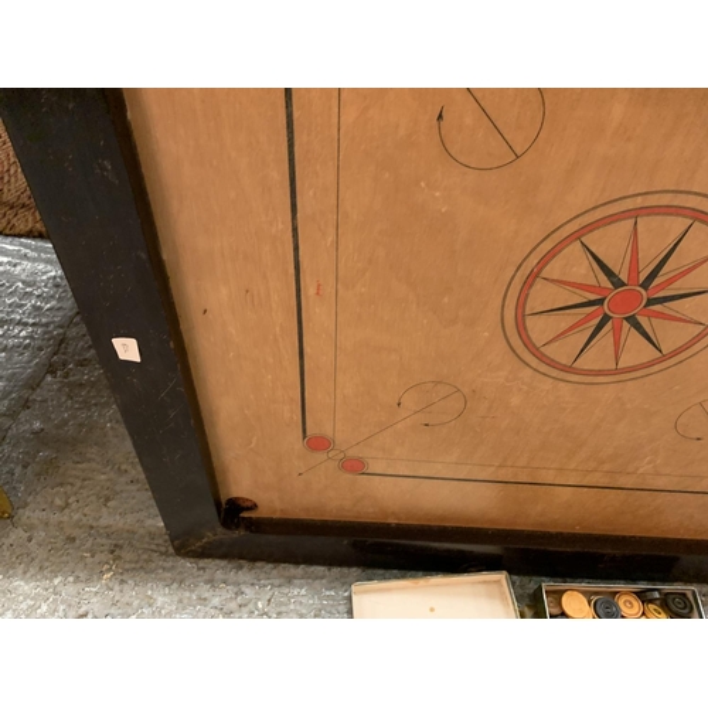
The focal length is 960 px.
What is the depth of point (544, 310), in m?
0.628
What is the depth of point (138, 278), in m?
0.614
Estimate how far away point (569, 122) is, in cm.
52.3
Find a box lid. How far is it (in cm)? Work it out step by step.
Pixel: (436, 598)
Endpoints: (351, 601), (513, 595)
Span in the image = √((513 − 351)² + (601 − 595)²) = 162 px
Real span ≈ 15.0 cm
Depth = focal length × real span / span in the image = 960 × 15.0 / 162 = 88.9 cm
